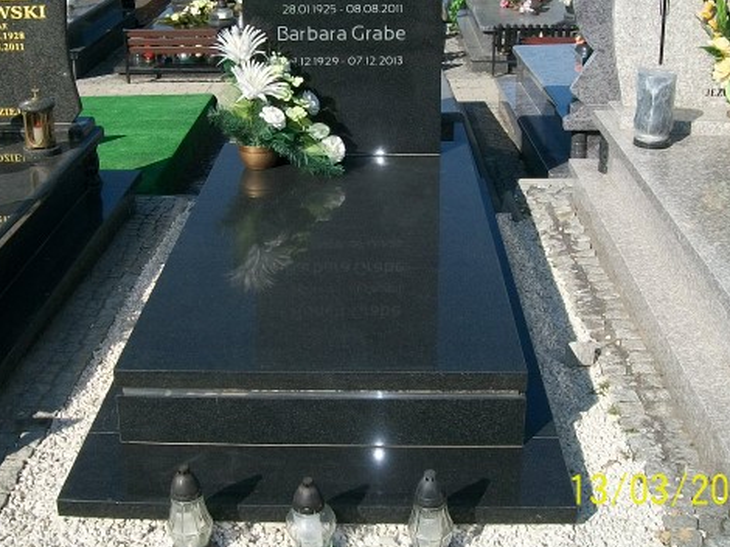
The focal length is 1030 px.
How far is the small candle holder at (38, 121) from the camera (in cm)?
388.1
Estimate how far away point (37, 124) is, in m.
3.811
